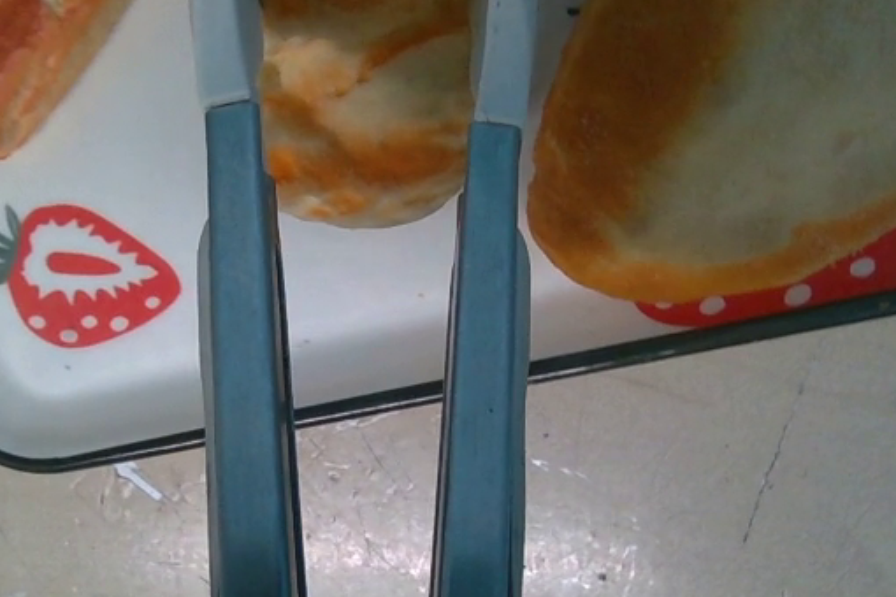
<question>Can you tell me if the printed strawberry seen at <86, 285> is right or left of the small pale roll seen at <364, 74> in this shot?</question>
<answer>Left</answer>
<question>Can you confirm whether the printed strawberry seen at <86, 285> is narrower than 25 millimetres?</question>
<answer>No</answer>
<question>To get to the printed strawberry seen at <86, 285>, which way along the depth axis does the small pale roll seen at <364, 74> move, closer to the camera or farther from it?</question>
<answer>Farther</answer>
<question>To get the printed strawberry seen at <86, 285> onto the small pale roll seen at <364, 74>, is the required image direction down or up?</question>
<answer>Up</answer>
